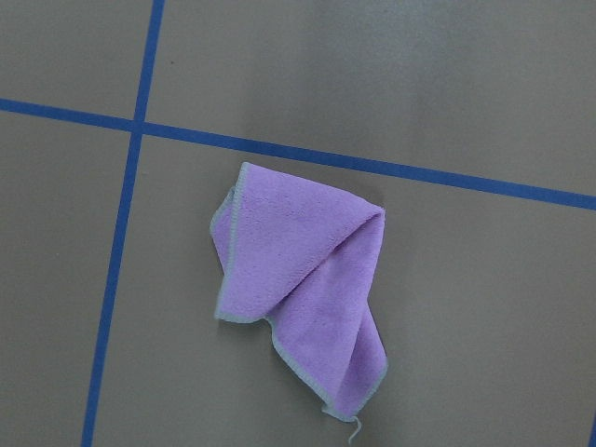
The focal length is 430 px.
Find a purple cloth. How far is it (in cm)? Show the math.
Location: (296, 239)
Edge pixels: (219, 293), (368, 291)
Size in the image = sqrt((368 - 219)^2 + (293 - 291)^2) = 149 px
True size: about 11.3 cm
Depth = focal length * true size / size in the image = 430 * 11.3 / 149 = 32.6 cm
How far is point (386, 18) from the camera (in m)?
0.337
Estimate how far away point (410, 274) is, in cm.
34.1
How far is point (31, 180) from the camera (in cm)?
37.6
